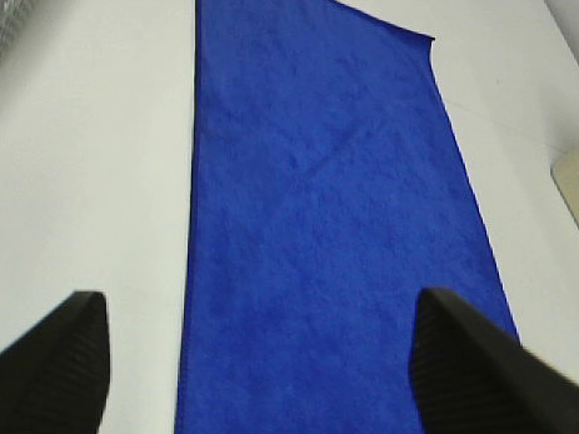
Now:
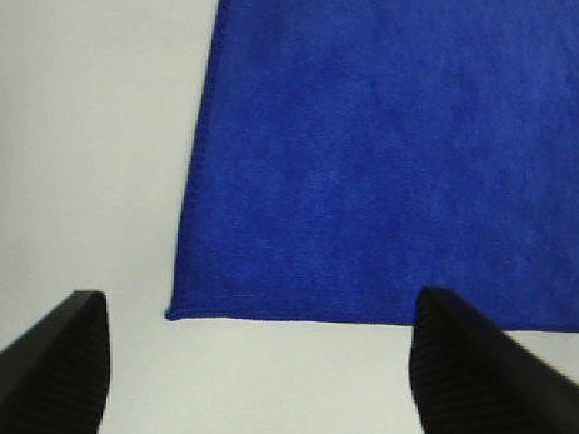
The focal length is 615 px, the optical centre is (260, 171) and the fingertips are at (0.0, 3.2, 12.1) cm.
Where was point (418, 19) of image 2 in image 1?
[332, 274]
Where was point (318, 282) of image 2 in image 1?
out of view
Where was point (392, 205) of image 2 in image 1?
[344, 413]
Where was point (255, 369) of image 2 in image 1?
out of view
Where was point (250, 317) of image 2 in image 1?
out of view
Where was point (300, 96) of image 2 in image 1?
[253, 334]
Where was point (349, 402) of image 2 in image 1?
out of view
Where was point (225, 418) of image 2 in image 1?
out of view
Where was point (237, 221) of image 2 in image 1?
[217, 429]
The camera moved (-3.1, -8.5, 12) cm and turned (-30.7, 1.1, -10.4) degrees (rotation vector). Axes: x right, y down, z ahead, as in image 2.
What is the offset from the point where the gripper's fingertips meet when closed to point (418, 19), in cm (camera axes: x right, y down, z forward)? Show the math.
Match in image 1: (332, 274)
Lens distortion: small
Corrected for the turn = (332, 274) rotated by (30.7, -1.1, 10.4) degrees = (334, -54)
Disparity in x = 334 − 418 = -84 px
Pixels from centre = 334 − 260 = 74 px
Depth = (focal length × move right − pixels from centre × move ahead) / disparity = (615 × (-3.1) − 74 × 12) / (-84) = (-1906.5 − 888) / (-84) = -2794.5 / (-84) = 33.3 cm
Right of the camera = (x − centre x) × depth / focal length = (418 − 260) × 33.3 / 615 = 8.6 cm
Down from the camera = (y − centre y) × depth / focal length = (19 − 171) × 33.3 / 615 = -8.2 cm
Offset = (right, down, depth) − fingertips = (8.6, -8.2, 33.3) − (0.0, 3.2, 12.1) = (8.6, -11.4, 21.2) cm
Between the fingers? no
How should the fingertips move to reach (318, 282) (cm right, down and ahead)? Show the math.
Match in image 1: out of view, so can't triangulate
Depth by eye ≈ 30.0 cm
Right of the camera = (x − centre x) × depth / focal length = (318 − 260) × 30.0 / 615 = 2.8 cm
Down from the camera = (y − centre y) × depth / focal length = (282 − 171) × 30.0 / 615 = 5.4 cm
Offset = (right, down, depth) − fingertips = (2.8, 5.4, 30.0) − (0.0, 3.2, 12.1) = (2.8, 2.2, 17.9) cm
Between the fingers? no
